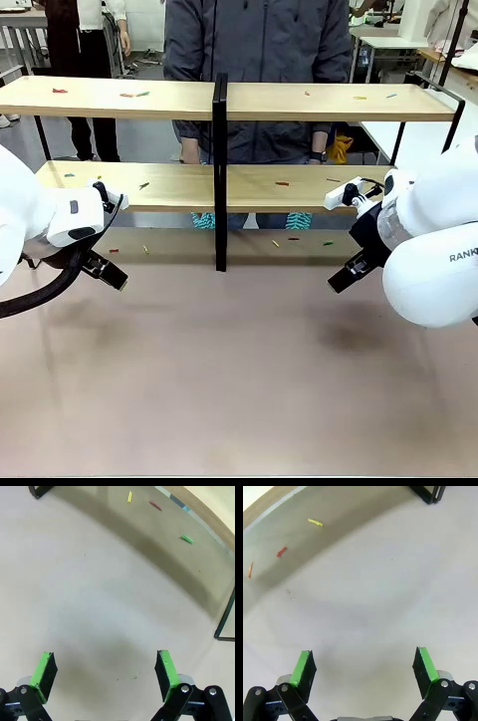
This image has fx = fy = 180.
I want to know how far the green scrap near 185,539 is from the camera. A rough figure will do. Don't use digits.
Two hundred eighty-nine millimetres
Depth of the spot at pixel 177,574 from the viewer? A rough figure will do. Don't use digits.
Two hundred seventy-seven millimetres
Where along the depth axis is the spot at pixel 214,541, counting from the camera? A rough figure will do. Don't use digits.
Three hundred seven millimetres
Tell me the distance from the camera to the spot at pixel 106,701. A rough figure will do. Don't use digits.
Two hundred thirty-two millimetres
Relative to the camera, is the spot at pixel 155,586 nearer than the spot at pixel 13,642? Return a boolean.
False
What's the depth to the spot at pixel 110,580? A rough figure will do. Don't use digits.
Two hundred fifty-two millimetres
I want to know how far the spot at pixel 29,570 is from the camera. A rough figure will do. Don't use digits.
Two hundred twenty-nine millimetres
